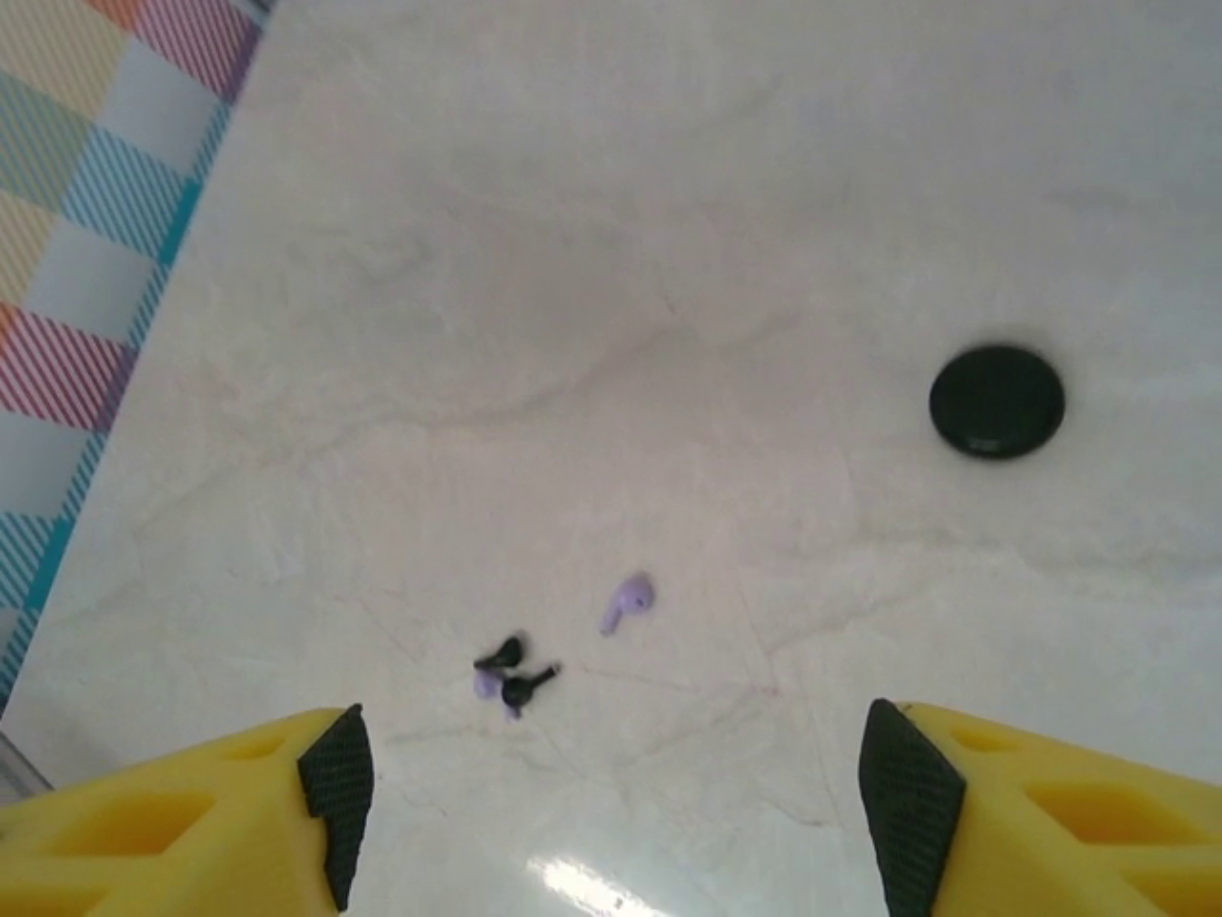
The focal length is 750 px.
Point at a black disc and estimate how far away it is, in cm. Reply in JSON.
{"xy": [999, 396], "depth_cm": 29.6}
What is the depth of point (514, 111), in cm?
50.1
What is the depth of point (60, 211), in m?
0.648
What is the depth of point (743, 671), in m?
0.339
